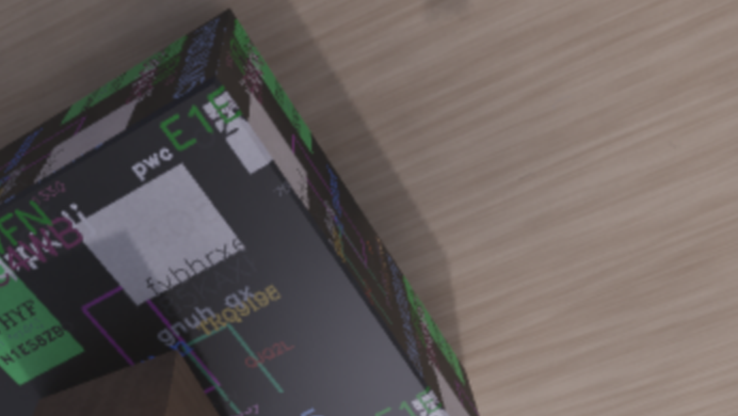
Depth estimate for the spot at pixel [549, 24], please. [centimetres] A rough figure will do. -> That's 16 cm.
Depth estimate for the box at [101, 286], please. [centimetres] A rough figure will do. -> That's 14 cm.
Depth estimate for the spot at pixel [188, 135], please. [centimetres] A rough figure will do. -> That's 12 cm.
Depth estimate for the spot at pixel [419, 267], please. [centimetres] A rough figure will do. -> That's 19 cm.
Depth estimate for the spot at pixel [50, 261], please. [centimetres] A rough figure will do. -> That's 13 cm.
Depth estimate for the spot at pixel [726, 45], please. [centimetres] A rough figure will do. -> That's 17 cm.
